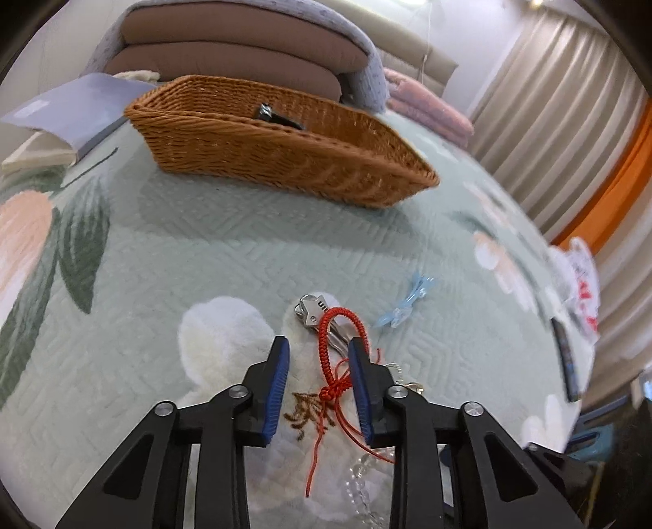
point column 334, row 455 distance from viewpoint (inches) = 4.0
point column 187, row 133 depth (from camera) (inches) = 5.1
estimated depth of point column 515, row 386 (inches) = 6.9
